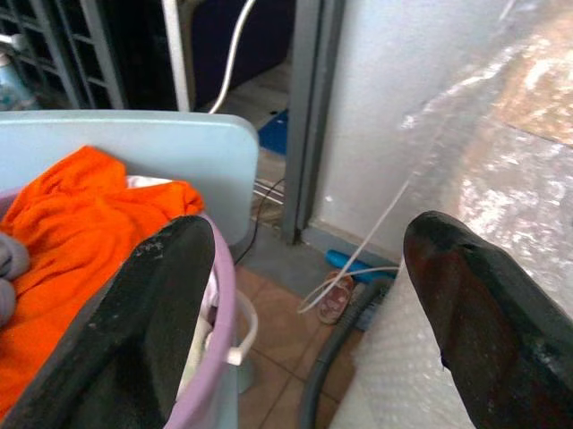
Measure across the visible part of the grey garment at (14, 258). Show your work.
True size ≈ 2.9 cm
Edge pixels: (14, 239), (14, 278)
Size in the image = 278 − 239 = 39 px
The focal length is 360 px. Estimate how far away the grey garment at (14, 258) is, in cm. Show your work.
Distance from the camera = focal length × true size ÷ size in the image = 360 × 2.9 ÷ 39 = 26.8 cm
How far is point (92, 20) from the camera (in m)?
0.928
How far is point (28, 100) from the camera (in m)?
1.104
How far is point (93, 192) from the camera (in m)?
0.330
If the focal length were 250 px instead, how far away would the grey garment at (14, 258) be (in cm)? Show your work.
Distance from the camera = focal length × true size ÷ size in the image = 250 × 2.9 ÷ 39 = 18.6 cm
